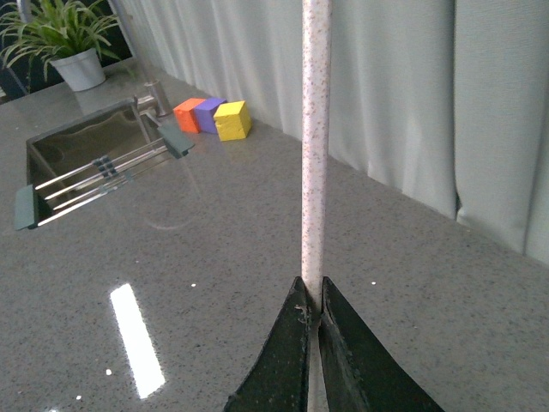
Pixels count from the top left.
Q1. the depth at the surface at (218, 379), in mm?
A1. 336 mm

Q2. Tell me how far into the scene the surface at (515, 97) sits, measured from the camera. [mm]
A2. 296 mm

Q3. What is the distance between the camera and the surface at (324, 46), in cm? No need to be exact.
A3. 7 cm

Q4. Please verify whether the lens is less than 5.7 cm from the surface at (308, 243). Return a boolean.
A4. false

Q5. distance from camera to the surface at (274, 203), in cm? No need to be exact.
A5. 54 cm

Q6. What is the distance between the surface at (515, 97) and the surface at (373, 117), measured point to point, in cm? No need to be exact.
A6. 19 cm

